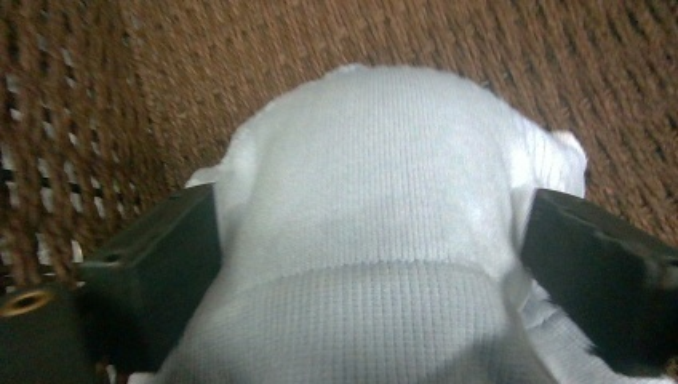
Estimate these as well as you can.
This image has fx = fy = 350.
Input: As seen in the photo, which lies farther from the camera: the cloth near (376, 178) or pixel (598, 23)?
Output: pixel (598, 23)
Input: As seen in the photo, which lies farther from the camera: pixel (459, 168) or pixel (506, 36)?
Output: pixel (506, 36)
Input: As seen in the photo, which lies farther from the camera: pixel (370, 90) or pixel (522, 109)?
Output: pixel (522, 109)
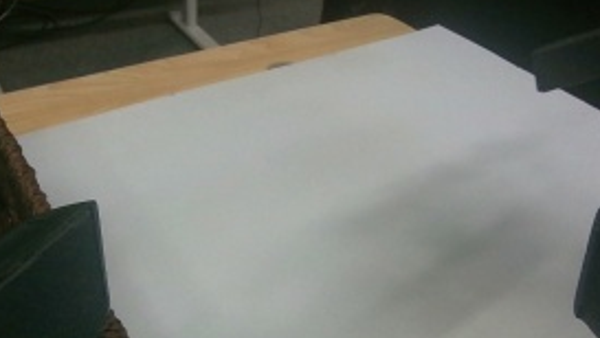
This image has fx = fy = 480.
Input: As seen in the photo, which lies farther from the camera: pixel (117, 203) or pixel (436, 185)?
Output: pixel (436, 185)
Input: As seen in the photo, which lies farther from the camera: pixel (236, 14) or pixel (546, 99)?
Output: pixel (236, 14)
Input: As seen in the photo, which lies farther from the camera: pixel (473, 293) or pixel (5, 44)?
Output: pixel (5, 44)
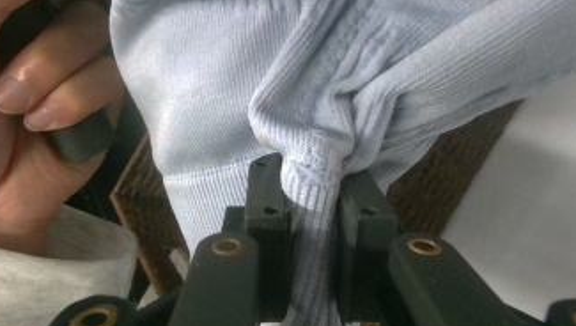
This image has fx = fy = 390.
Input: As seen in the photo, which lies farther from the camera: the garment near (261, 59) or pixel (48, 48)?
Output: pixel (48, 48)
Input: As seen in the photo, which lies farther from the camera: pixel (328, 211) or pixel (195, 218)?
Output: pixel (195, 218)
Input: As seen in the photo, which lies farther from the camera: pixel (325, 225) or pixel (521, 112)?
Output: pixel (521, 112)
